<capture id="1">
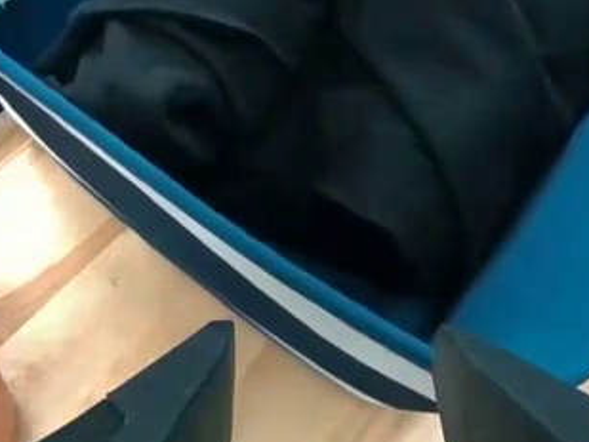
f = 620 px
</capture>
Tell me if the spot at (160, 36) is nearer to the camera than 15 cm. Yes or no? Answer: no
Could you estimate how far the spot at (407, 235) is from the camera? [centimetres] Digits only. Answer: 23.6
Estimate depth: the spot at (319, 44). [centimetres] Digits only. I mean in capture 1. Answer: 27.1
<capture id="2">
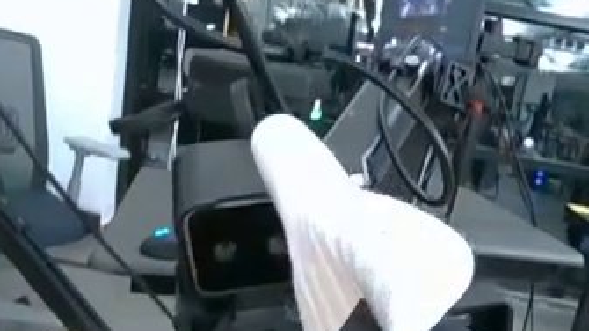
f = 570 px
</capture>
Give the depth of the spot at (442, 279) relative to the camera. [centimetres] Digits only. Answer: 9.0
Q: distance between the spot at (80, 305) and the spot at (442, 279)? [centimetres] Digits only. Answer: 48.2
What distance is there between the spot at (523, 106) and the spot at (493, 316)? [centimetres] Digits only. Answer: 367.7
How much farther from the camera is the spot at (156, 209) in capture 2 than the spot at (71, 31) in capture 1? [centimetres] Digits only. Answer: 90.0
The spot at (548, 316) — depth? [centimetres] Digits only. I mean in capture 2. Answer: 288.9
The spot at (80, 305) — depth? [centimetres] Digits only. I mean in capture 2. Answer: 51.0
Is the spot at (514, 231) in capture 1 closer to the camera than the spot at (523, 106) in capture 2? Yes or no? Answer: yes
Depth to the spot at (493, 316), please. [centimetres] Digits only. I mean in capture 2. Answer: 20.0
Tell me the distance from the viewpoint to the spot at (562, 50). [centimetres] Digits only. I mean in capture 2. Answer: 350.5
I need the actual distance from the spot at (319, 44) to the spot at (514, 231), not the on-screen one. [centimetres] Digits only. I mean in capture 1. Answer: 11.6
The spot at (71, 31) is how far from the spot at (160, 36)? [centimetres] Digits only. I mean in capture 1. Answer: 2.9
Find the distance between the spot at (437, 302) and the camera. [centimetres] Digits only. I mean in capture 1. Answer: 25.9
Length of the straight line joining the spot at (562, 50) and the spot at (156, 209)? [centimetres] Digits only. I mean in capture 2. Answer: 318.8
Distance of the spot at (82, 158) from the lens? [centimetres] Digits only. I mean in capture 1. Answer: 23.1
